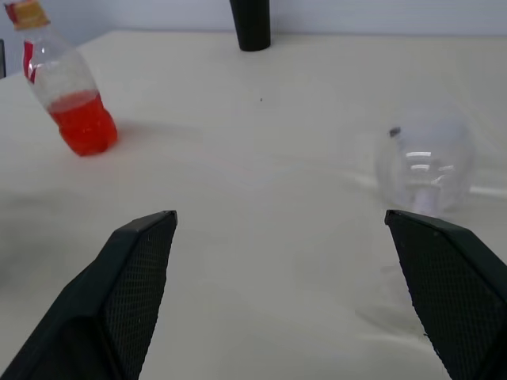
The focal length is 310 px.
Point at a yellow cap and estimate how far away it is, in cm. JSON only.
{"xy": [27, 15], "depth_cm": 28.9}
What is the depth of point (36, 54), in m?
0.31
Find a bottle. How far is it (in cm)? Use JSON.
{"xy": [55, 69], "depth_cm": 31.6}
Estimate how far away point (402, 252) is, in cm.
9.3
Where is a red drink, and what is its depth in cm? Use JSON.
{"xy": [85, 123], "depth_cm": 35.4}
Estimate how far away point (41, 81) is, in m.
0.32
